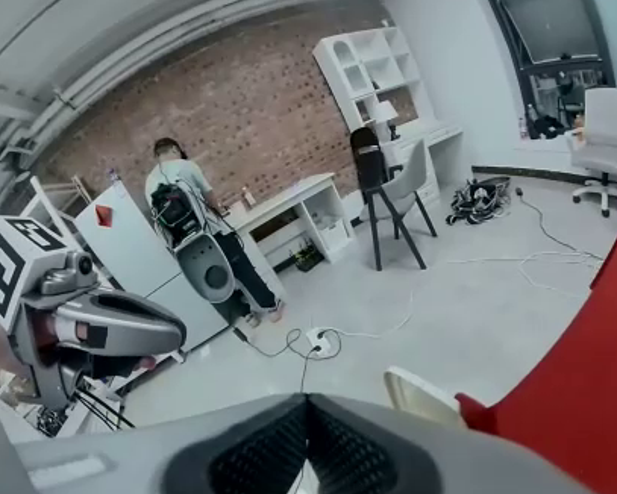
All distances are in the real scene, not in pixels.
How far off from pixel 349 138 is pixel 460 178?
135.4 centimetres

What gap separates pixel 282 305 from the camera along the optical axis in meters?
1.868

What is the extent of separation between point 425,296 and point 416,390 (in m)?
1.087

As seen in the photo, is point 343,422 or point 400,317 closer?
point 343,422

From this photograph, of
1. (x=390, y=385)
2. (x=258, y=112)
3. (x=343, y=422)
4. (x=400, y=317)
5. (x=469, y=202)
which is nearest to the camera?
(x=343, y=422)

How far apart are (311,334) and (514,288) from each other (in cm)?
121.2

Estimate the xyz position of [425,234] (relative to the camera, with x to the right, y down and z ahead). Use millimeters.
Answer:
(988, -128, 1842)

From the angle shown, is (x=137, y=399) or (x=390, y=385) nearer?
(x=390, y=385)

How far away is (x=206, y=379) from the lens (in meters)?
1.428

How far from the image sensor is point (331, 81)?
6.927ft

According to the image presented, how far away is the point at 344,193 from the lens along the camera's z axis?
2563mm

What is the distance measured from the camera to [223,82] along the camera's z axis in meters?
1.928

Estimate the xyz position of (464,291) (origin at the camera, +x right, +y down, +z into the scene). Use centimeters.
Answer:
(88.4, 22.9, 113.4)

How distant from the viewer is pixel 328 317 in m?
1.488

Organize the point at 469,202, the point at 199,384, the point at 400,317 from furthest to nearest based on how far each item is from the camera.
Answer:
1. the point at 469,202
2. the point at 199,384
3. the point at 400,317

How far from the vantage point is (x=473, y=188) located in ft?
6.069

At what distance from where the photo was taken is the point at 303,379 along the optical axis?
43.71 inches

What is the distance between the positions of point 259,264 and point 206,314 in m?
0.629

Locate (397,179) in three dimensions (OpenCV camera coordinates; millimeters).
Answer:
(506, -393, 1263)

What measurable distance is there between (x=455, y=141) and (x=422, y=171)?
146.2cm

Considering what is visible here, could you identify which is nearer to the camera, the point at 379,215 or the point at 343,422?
the point at 343,422

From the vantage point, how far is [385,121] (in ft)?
6.687

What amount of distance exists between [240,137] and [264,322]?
5.699 ft
